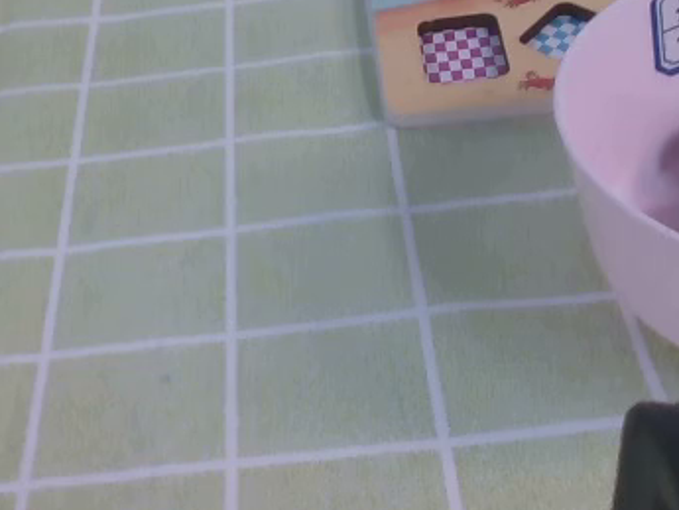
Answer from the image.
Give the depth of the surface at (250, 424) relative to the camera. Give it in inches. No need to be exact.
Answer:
~11 inches
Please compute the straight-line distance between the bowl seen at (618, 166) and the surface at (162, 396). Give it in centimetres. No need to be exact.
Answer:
~13 centimetres
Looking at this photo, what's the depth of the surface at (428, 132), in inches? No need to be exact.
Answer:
~14 inches
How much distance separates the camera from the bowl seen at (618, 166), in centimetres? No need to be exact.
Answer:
~31 centimetres
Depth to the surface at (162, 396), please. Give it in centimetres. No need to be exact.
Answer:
~29 centimetres
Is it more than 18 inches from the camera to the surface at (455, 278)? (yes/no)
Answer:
no
